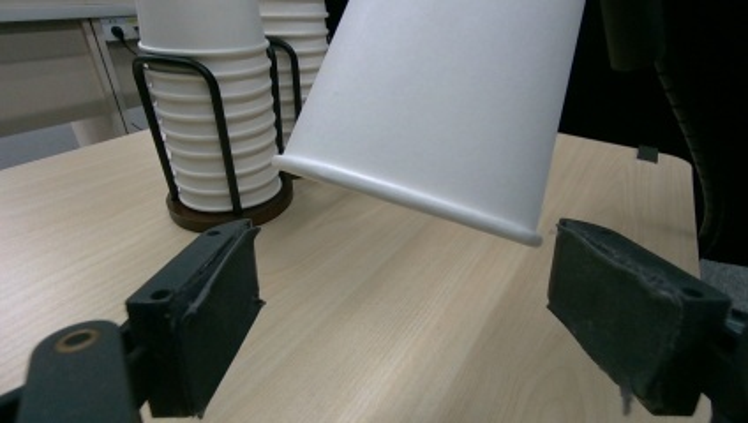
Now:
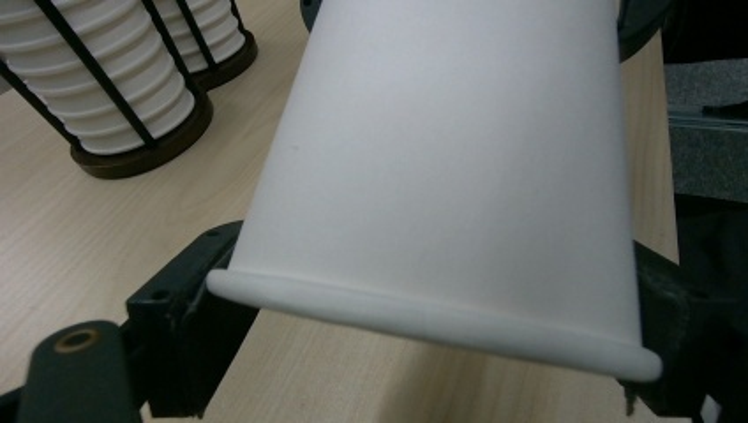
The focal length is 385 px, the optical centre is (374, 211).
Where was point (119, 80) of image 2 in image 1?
[236, 156]
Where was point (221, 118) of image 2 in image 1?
[297, 206]
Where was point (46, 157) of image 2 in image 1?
[141, 198]
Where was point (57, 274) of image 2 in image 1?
hidden
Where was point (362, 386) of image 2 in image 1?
out of view
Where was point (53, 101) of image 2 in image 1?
[178, 158]
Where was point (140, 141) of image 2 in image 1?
[229, 207]
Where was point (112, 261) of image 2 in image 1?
hidden
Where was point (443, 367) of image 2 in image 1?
out of view
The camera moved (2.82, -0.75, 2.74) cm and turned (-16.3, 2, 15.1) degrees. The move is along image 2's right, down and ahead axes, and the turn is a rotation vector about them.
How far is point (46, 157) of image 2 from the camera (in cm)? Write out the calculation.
Same point in image 1: (141, 198)
Lens distortion: small
With the camera's turn undone = (141, 198) rotated by (16.3, -2, -15.1) degrees = (106, 152)
Parallax in x = 106 − 46 = 60 px
Pixels from centre = 106 − 374 = -268 px
Depth = (focal length × move right − pixels from centre × move ahead) ÷ parallax = (385 × 2.82 − (-268) × 2.74) ÷ 60 = (1085.7 − (-734.32)) ÷ 60 = 1820.02 ÷ 60 = 30.3 cm
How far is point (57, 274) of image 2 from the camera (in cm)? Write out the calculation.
Same point in image 1: hidden, so can't triangulate
Depth ≈ 21.7 cm
